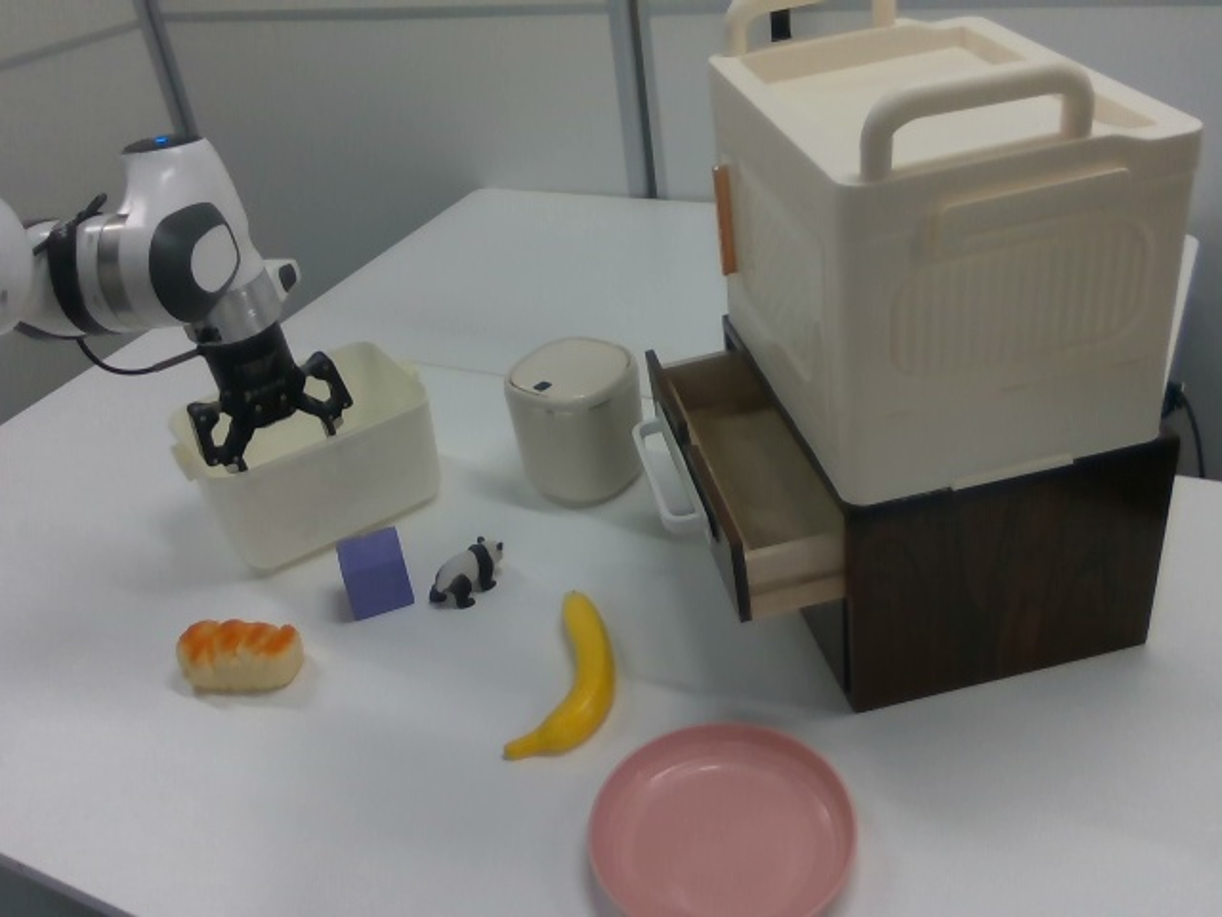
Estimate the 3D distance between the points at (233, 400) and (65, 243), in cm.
22.8
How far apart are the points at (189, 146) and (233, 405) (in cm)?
25.4
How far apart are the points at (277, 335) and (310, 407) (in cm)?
8.9
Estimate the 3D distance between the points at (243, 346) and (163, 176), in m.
0.176
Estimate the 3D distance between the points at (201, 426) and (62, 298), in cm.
20.3
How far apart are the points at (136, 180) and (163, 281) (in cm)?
10.1
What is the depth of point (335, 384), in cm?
115.8
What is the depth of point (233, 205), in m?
1.015
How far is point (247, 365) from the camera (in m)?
1.076
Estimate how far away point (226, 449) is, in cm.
113.7
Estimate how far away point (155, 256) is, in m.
0.912
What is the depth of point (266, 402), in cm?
112.8
